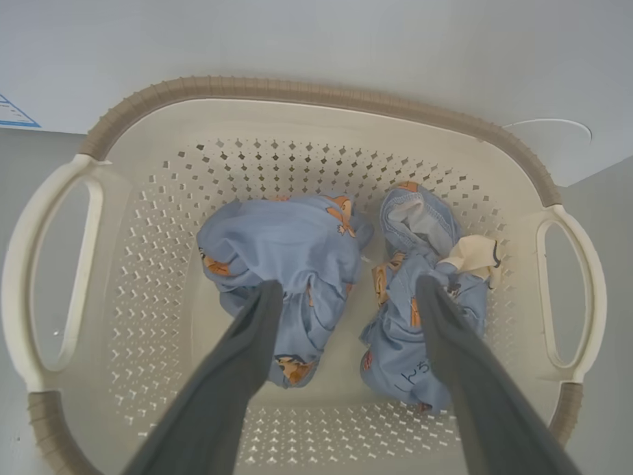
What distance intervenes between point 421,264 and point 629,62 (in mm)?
166

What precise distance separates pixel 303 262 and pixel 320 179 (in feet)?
0.329

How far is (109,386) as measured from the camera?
198 millimetres

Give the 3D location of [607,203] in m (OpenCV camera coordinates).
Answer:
(0.348, -0.040, 0.358)

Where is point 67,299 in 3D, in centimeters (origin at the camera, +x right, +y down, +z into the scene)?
(-19.8, 5.0, 29.1)

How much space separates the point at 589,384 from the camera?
0.313 meters

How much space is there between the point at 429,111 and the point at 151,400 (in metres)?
0.255

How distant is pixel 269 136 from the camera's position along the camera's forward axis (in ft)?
0.752

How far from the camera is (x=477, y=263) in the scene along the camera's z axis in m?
0.221

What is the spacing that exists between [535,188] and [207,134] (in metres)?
0.216

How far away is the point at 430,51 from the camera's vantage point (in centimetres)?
17.0

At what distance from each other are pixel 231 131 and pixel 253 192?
0.079m

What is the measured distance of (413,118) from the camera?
0.695 ft

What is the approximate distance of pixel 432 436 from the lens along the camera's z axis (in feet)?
0.730

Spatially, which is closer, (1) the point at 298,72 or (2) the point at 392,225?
(1) the point at 298,72

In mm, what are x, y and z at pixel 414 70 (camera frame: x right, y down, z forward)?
(57, -97, 186)

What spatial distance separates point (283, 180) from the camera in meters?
0.281

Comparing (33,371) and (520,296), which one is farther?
(520,296)

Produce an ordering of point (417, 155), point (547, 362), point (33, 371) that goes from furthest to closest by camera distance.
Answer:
point (417, 155) → point (547, 362) → point (33, 371)

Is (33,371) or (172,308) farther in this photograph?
(172,308)

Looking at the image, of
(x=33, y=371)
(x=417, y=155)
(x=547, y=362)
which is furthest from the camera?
(x=417, y=155)

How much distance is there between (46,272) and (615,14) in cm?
41.3

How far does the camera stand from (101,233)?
0.189m
